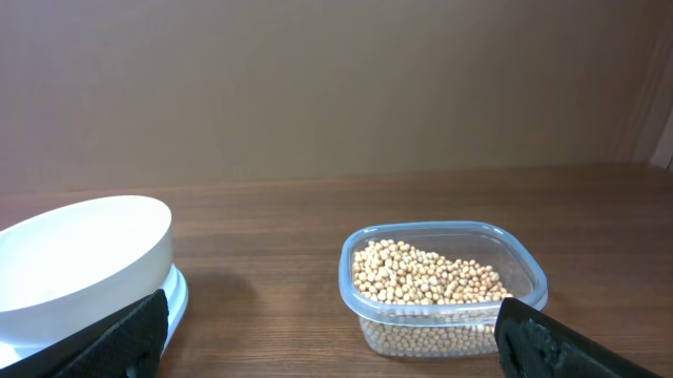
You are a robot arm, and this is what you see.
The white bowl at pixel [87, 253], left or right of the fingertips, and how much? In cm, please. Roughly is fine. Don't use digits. Twenty-seven centimetres to the left
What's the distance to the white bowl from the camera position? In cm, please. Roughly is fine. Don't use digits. Thirty-six centimetres
